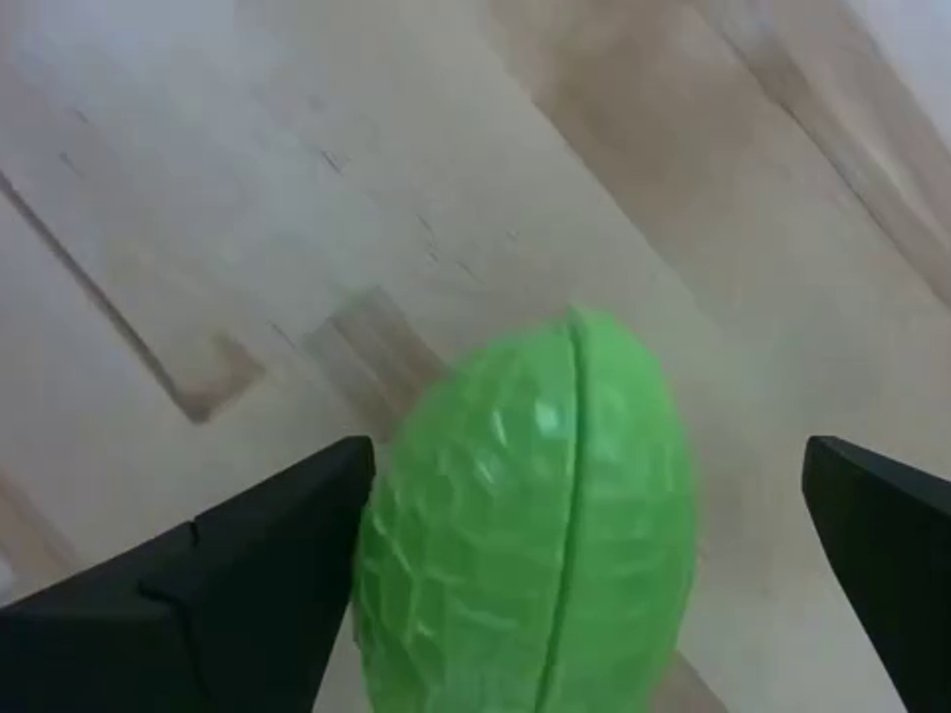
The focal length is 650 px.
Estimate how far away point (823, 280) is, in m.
0.123
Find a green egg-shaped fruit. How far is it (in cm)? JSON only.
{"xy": [526, 557], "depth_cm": 7.7}
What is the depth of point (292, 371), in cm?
12.2
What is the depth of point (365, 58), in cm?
12.2
